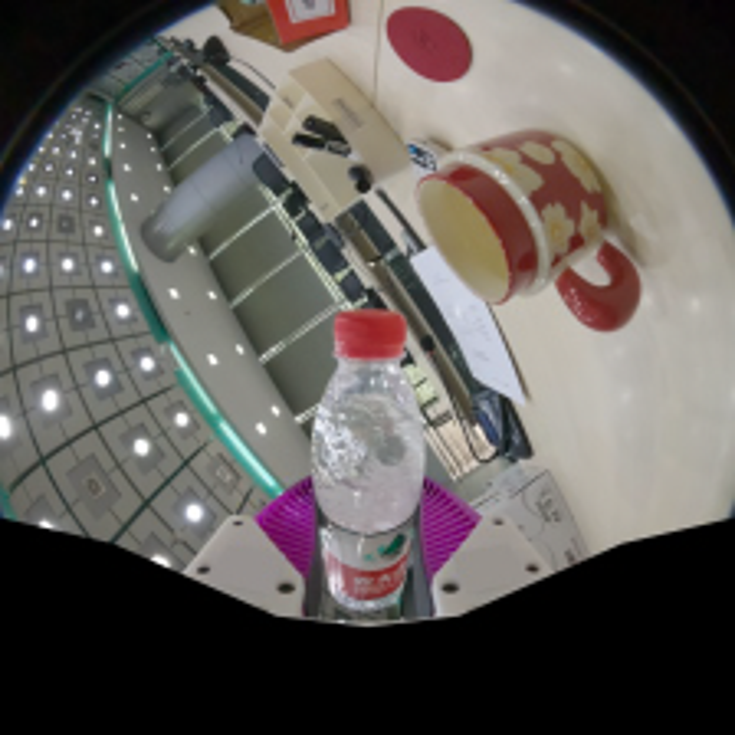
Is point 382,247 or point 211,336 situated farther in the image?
point 211,336

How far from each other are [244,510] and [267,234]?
4992 millimetres

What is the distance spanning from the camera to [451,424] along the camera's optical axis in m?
4.988

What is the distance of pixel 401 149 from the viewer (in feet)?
0.851

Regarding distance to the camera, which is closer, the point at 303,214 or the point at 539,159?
the point at 539,159

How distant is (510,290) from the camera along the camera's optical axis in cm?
11.9

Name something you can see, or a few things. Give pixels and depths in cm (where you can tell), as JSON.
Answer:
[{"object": "cream mug", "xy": [510, 214], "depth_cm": 9.7}, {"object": "clear plastic water bottle", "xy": [365, 461]}, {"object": "orange box", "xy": [306, 14]}, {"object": "pale table", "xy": [641, 411]}, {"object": "tiled floor", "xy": [73, 346]}, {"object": "red cap", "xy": [369, 333]}]

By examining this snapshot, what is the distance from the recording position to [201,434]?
8.734ft

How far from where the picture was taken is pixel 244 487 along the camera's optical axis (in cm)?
280.2

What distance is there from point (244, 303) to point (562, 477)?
5776mm

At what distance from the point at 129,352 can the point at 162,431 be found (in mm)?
896

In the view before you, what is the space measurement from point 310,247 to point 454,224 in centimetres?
531.0

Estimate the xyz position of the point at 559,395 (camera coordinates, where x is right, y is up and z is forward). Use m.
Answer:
(0.242, -0.038, 0.305)

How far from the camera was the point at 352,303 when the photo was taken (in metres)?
4.873

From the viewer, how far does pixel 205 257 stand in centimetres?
515.9

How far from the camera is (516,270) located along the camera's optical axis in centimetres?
11.0

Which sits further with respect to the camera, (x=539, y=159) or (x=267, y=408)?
(x=267, y=408)

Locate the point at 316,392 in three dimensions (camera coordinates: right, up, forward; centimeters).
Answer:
(-97.2, -48.3, 522.1)
